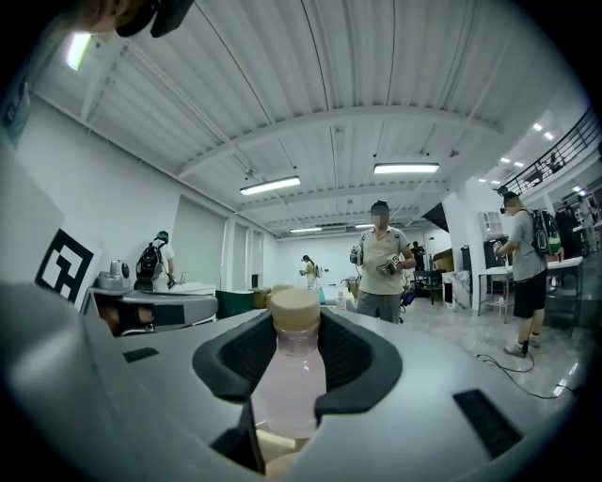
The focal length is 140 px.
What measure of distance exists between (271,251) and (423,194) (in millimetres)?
5189

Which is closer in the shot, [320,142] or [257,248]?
[320,142]

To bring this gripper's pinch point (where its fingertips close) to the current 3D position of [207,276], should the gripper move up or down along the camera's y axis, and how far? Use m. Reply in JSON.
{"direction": "down", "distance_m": 0.890}

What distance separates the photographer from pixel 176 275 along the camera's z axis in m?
2.267

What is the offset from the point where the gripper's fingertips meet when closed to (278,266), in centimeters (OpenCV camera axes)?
(-72.3, 103.2, 498.2)

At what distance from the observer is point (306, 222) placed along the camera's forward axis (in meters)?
4.746

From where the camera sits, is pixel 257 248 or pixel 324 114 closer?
pixel 324 114

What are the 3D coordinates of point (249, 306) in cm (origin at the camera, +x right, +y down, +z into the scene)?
(-125.6, 177.2, 331.5)

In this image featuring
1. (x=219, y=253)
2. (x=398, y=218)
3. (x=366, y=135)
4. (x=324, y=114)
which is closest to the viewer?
(x=324, y=114)

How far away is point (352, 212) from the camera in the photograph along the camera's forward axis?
4326 mm

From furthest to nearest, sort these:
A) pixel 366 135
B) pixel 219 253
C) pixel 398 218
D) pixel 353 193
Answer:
pixel 398 218 > pixel 219 253 > pixel 353 193 > pixel 366 135

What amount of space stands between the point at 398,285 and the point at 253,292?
3365 millimetres

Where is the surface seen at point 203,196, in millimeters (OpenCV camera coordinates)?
(-2195, -944, 2852)

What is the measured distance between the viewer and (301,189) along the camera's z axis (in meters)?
3.134

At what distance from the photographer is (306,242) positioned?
5119 mm

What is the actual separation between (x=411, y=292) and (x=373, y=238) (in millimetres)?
4496

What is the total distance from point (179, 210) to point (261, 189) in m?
1.813

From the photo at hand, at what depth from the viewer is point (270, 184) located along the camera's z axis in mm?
2363

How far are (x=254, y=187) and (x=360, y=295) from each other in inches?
91.68

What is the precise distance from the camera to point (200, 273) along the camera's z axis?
284.9cm

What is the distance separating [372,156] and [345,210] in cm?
221.7

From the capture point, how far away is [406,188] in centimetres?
265.2

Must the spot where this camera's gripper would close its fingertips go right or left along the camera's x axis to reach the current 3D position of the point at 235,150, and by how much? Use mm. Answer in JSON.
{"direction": "left", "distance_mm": 859}

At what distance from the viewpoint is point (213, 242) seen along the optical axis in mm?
3274

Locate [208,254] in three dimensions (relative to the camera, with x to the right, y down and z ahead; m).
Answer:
(-2.206, 0.426, 3.109)

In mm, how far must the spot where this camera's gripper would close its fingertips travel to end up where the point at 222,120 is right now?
2206
